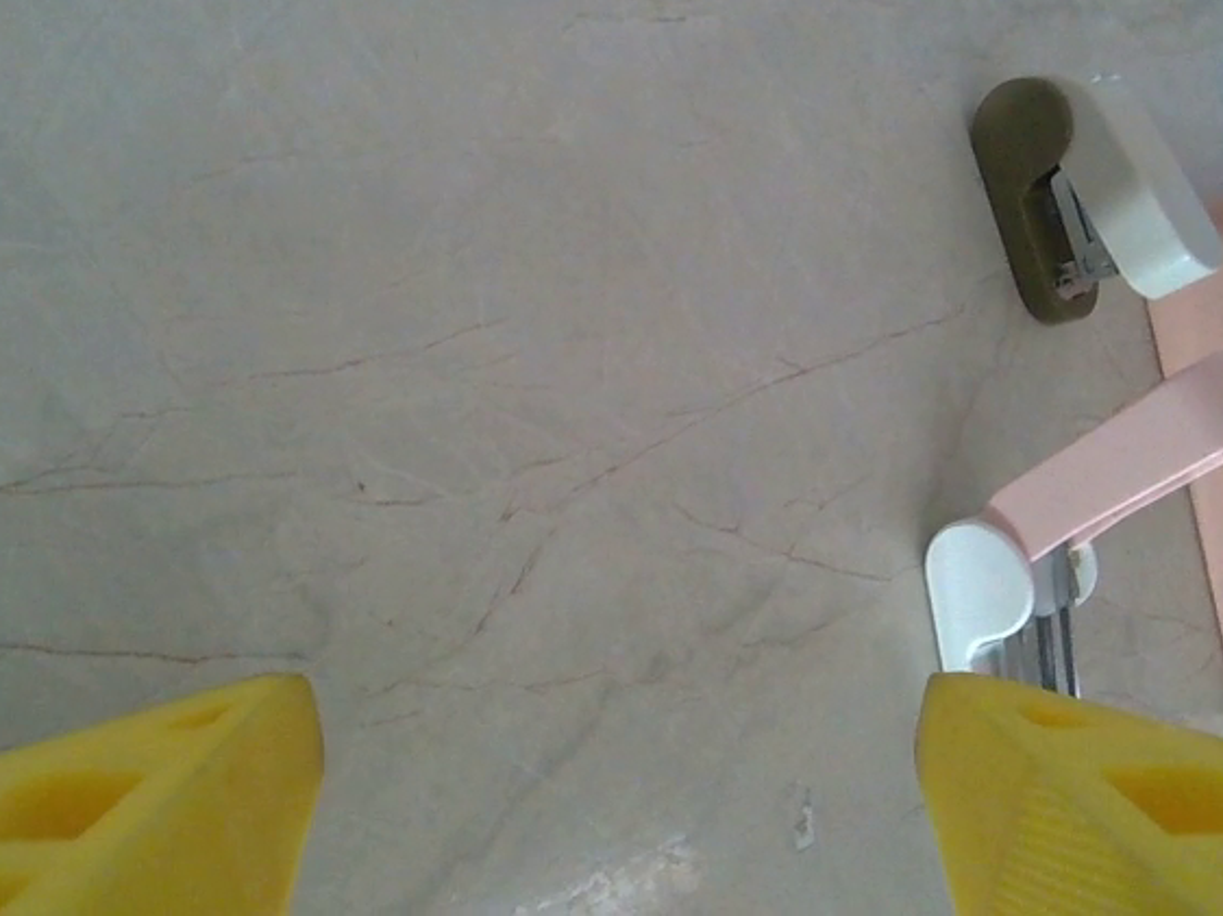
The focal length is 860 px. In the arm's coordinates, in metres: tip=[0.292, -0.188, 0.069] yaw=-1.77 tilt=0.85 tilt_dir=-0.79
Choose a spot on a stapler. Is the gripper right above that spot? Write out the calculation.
Stapler: pixel (1115, 492)
Where the gripper would land: (441, 680)
Offset right in the image ≈ 0.113 m
Offset up in the image ≈ 0.030 m
Image right, in the arm's axes = (cos(yaw), sin(yaw)) = (cos(-1.77), sin(-1.77)) = (-0.198, -0.980)
Image up, in the arm's axes = (-sin(yaw), cos(yaw)) = (0.980, -0.198)
Move = offset right · image right + offset up · image up = 0.113 · (-0.198, -0.980) + 0.030 · (0.980, -0.198) = (0.007, -0.117) m
Goal = tip + move = (0.292, -0.188) + (0.007, -0.117) = (0.299, -0.305) m
Distance to move = √(0.007² + (-0.117)²) = 0.117 m
Lined up (within 0.02 m)? 0.117 ≥ 0.02, so no
